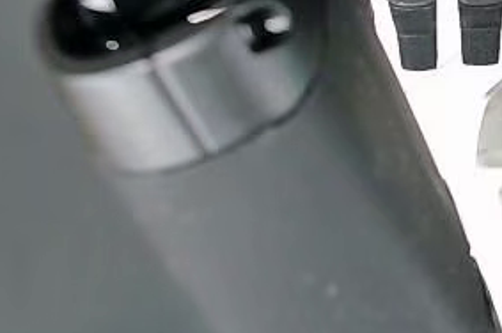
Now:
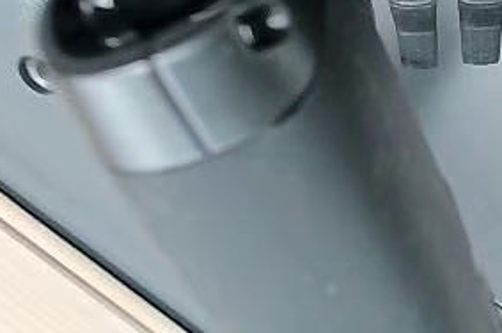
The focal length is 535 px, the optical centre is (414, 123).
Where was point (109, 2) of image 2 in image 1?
on the gripper
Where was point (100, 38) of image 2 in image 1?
on the gripper
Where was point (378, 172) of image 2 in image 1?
on the gripper
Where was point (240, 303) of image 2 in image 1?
on the gripper
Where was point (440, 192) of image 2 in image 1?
on the gripper
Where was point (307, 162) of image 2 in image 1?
on the gripper
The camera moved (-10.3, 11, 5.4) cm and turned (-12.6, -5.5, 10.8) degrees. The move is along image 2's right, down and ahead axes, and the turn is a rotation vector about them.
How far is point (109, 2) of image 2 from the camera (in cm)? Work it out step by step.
Match in image 1: it moves with the camera, so can't triangulate
Depth by eye ≈ 6.0 cm
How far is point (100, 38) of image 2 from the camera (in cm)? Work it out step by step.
Match in image 1: it moves with the camera, so can't triangulate
Depth by eye ≈ 5.7 cm
